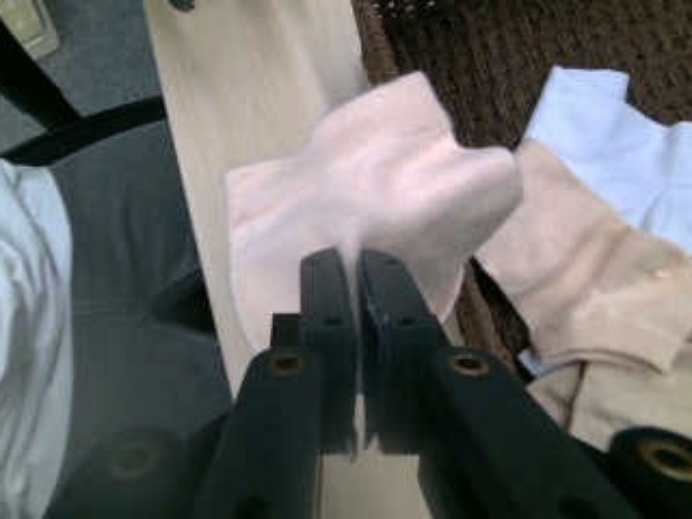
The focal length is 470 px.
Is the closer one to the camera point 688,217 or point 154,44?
point 688,217

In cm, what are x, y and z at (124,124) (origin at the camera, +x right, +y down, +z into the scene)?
(-27.8, -17.0, 56.6)

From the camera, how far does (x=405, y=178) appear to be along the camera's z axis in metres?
0.140

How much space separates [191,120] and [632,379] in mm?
343

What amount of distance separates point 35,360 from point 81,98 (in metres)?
1.080

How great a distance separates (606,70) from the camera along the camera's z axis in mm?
313

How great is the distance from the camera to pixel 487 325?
0.202m

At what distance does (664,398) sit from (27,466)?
1.549 feet

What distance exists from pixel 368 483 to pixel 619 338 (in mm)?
169

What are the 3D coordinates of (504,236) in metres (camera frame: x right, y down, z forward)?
(0.091, -0.013, 0.280)

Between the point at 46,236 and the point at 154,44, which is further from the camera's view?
the point at 46,236

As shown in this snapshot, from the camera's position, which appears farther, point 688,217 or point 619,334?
point 688,217

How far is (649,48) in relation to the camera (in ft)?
1.048

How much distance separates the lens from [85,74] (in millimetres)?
1220

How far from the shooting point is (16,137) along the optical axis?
47.84 inches

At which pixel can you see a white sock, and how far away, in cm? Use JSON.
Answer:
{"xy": [651, 163], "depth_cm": 30.1}

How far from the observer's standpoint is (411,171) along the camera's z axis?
14.2cm

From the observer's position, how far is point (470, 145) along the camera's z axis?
0.324 meters
